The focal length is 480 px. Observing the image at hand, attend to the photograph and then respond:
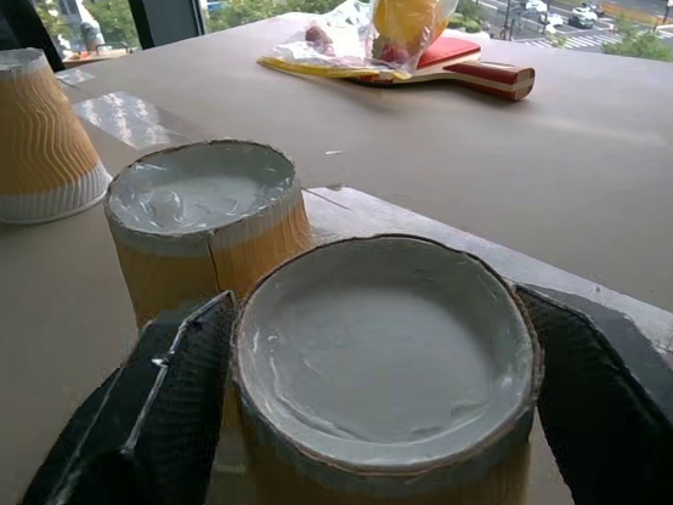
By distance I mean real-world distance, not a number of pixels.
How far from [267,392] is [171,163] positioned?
0.09 metres

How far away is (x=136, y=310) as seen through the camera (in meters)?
0.13

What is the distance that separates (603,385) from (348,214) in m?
0.20

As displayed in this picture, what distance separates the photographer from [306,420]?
0.07 meters

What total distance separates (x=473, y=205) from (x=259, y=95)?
0.28m

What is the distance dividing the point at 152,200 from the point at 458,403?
0.09 m

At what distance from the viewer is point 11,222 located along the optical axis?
28.0cm

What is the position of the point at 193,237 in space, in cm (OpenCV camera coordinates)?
(-3.4, -0.4, 11.3)

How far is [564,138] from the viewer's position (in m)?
0.34

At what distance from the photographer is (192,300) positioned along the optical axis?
0.404 ft

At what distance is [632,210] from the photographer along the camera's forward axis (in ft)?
0.83

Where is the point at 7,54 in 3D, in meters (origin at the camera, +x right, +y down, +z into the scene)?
(-0.188, -0.114, 0.269)

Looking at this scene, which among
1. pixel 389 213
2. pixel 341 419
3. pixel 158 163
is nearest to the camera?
pixel 341 419

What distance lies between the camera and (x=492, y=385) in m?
0.07

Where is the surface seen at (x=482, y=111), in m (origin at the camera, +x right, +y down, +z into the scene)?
(0.118, -0.114, 0.390)

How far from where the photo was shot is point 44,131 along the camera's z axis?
26.2 cm

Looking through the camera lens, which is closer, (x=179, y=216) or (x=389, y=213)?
(x=179, y=216)

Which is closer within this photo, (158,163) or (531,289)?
(531,289)

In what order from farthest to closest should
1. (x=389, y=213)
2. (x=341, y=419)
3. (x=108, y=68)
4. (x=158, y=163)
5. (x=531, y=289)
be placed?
(x=108, y=68) → (x=389, y=213) → (x=158, y=163) → (x=531, y=289) → (x=341, y=419)

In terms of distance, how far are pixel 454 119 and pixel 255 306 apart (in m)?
0.33

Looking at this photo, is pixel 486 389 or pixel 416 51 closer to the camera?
pixel 486 389

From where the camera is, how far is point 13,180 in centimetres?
26.5

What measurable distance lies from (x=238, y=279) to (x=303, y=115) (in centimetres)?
31.0
